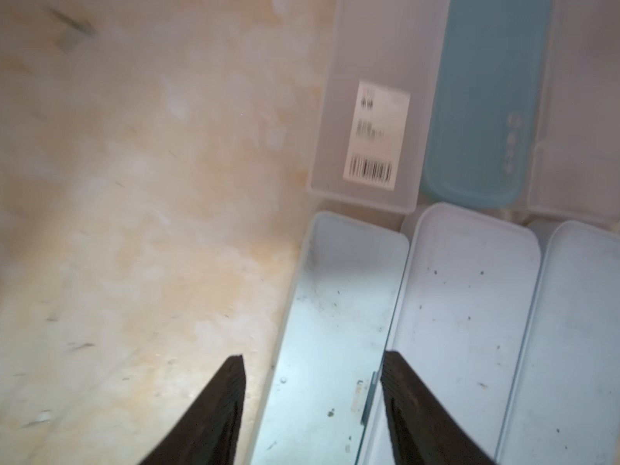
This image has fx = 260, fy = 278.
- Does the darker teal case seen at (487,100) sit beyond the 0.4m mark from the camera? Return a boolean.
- false
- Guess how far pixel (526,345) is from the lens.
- 0.172m
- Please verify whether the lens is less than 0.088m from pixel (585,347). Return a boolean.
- false
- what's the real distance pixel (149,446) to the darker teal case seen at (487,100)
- 0.313m
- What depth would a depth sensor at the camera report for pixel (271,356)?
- 0.181m
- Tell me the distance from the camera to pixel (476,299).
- 0.166m
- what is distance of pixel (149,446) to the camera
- 0.170m
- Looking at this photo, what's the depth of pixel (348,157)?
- 0.166m
